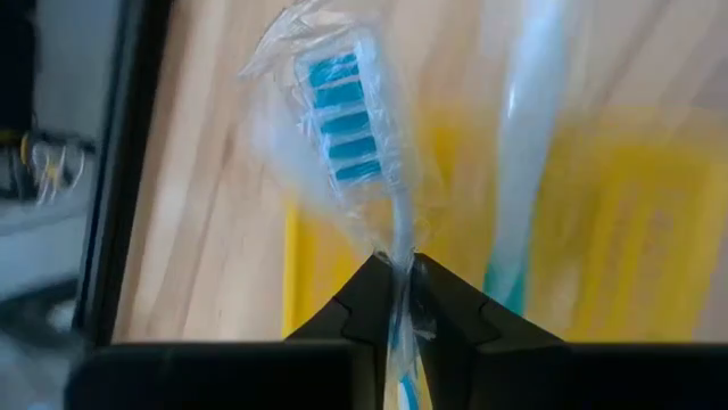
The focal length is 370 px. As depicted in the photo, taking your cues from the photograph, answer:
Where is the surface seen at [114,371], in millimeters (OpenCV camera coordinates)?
(-24, 16, 35)

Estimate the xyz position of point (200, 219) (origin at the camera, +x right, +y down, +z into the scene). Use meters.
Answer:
(-0.099, 0.006, 0.219)

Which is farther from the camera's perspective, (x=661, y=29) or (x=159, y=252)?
(x=159, y=252)

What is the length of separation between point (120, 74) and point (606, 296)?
0.264 m

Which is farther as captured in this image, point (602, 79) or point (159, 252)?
point (159, 252)

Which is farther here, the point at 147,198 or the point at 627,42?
the point at 147,198

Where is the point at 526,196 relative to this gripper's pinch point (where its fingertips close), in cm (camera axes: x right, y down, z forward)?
(5.1, -2.4, 3.2)

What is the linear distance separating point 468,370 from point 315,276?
0.134 m

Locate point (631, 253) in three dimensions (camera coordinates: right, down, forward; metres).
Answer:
(0.094, 0.016, 0.130)

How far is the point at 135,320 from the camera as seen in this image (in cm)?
26.3

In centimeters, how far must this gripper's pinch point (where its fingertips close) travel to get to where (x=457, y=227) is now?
5.4

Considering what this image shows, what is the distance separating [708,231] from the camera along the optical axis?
4.74 inches

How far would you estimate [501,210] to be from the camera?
5.75 inches

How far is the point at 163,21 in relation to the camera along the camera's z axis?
0.676 feet

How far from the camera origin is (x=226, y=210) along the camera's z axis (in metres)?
0.209

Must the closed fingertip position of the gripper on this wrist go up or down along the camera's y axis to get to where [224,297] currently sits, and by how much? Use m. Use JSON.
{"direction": "down", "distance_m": 0.035}

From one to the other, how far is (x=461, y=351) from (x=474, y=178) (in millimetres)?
98

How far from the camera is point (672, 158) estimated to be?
12.1cm

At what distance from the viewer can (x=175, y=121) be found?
215 mm

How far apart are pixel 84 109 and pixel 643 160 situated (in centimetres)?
30.5

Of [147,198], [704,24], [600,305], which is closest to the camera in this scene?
[704,24]

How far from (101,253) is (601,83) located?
29.7 cm

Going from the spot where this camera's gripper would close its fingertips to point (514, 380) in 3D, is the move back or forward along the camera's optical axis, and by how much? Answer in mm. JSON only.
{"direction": "back", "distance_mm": 65}

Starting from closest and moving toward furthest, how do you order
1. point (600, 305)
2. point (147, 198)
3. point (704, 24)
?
point (704, 24) → point (600, 305) → point (147, 198)

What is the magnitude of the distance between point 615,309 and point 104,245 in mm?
291

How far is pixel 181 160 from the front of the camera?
0.218m

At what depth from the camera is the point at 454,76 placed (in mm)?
147
